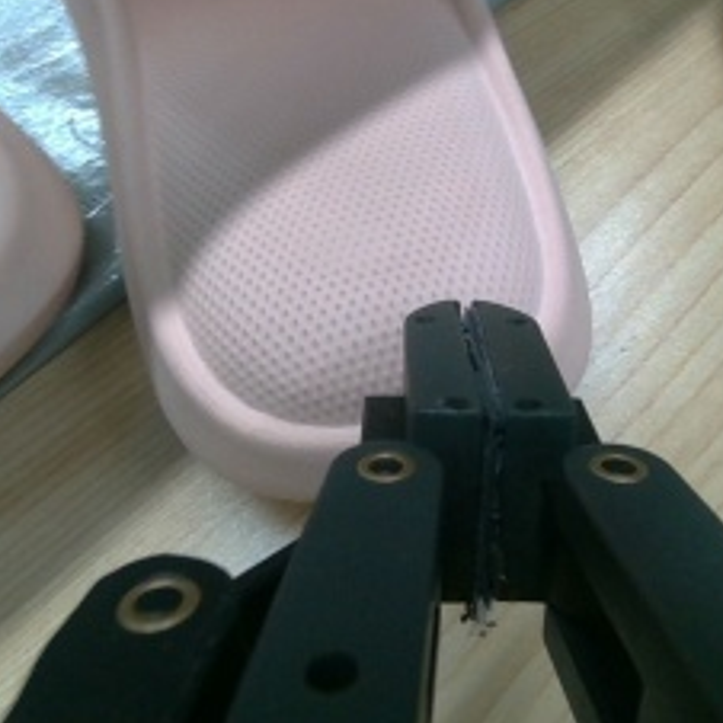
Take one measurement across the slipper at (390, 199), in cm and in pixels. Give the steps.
Real size ~ 8.1 cm
Edges: (123, 256), (546, 167)
Size in pixels = sqrt((546 - 123)**2 + (256 - 167)**2) = 432 px
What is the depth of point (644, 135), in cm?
18.4
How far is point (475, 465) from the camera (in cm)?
8.1
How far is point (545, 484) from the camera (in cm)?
8.1
